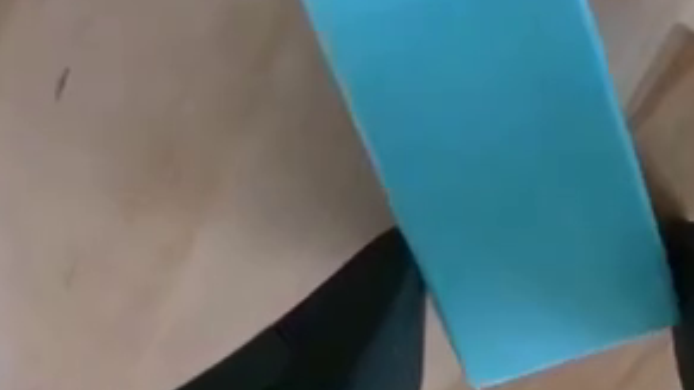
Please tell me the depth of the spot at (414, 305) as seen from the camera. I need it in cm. Somewhere near 9.4 centimetres.
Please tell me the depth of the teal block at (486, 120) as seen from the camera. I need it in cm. Somewhere near 8.9 centimetres.
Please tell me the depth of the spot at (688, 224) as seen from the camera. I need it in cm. Somewhere near 9.8 centimetres.
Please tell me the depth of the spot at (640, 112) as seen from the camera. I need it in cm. Somewhere near 10.1 centimetres.
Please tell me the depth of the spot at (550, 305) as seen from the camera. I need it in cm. Somewhere near 9.6 centimetres.
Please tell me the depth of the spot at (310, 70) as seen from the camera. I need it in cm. Somewhere near 10.4 centimetres.
